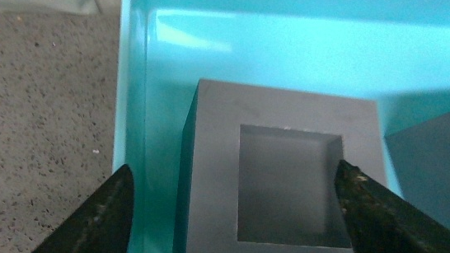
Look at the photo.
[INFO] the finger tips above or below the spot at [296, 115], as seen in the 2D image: Below.
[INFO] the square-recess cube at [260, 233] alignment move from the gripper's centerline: 0.6 in right, 1.7 in down.
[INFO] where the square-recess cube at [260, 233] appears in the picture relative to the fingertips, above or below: Below.
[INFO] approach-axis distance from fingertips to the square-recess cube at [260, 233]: 0.5 in.
